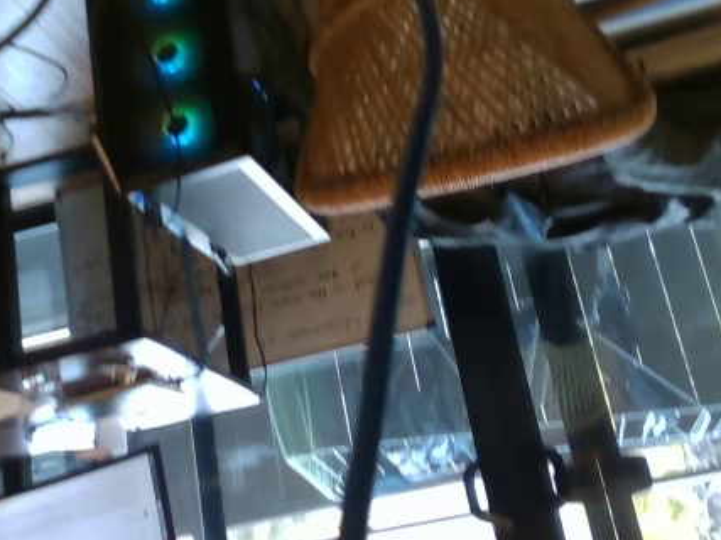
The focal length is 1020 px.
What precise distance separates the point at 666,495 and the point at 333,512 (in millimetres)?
1039

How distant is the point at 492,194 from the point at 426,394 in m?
1.24

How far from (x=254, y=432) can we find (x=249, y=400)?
0.69 metres

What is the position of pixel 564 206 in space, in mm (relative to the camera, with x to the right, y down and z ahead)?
(382, -118, 1948)

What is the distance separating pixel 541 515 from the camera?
2421 mm

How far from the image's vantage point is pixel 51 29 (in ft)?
6.76

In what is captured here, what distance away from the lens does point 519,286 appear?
286.0cm

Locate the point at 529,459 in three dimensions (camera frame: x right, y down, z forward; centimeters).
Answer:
(40.1, 45.2, 246.4)

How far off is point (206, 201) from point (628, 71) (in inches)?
29.22

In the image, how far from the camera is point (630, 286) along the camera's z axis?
3157mm

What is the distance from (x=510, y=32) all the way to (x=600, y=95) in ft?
0.52

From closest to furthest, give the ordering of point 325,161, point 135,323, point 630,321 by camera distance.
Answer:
point 325,161
point 135,323
point 630,321

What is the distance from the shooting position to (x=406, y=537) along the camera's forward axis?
2.92m

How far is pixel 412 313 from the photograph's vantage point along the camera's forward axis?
243.8 centimetres

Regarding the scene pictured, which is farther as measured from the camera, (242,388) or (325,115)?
(242,388)

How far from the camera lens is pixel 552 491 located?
2443mm

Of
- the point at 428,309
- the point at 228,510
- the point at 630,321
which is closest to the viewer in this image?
the point at 428,309

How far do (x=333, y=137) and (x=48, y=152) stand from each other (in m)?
1.26

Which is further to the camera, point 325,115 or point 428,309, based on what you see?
point 428,309

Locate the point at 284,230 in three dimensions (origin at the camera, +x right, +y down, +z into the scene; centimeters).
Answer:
(-14.8, -7.8, 199.9)

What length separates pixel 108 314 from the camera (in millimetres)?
2473

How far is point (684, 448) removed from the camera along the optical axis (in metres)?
3.13

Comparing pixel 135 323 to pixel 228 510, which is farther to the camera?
pixel 228 510
